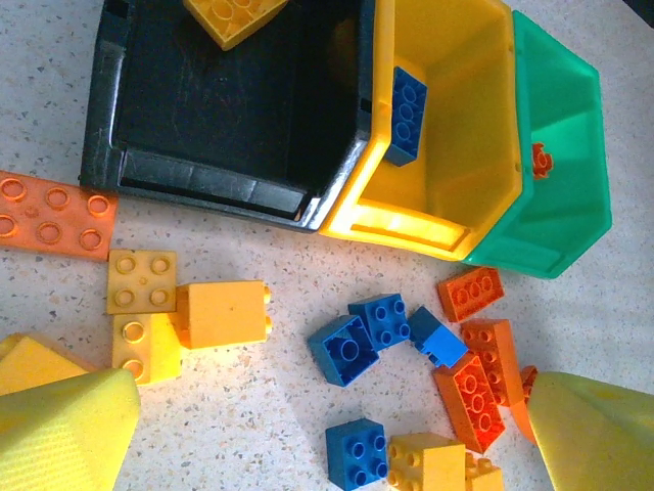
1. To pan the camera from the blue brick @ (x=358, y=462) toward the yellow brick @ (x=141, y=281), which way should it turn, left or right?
Left.
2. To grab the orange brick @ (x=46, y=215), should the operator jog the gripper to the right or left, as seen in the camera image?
Left.
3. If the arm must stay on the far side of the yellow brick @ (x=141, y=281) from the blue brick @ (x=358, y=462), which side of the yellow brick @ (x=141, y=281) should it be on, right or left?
Left.
